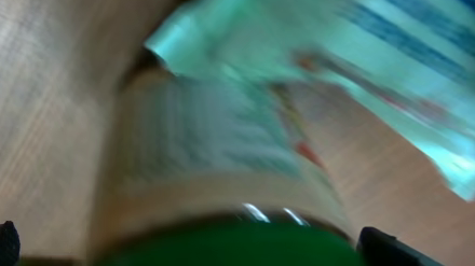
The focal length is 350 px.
Query: Suppose the image is a map with north at the top. Is the green lid seen at column 239, row 264 north of the crinkled teal wipes packet seen at column 370, row 0?
Result: no
Query: Nudge the crinkled teal wipes packet seen at column 370, row 0 a little leftward in the picture: are the green lid seen at column 239, row 264 and the crinkled teal wipes packet seen at column 370, row 0 then further apart or closer together?
Result: closer together
Query: Is pulling the crinkled teal wipes packet seen at column 370, row 0 to the right in the photo a way to move it away from the green lid seen at column 239, row 264?
Result: yes
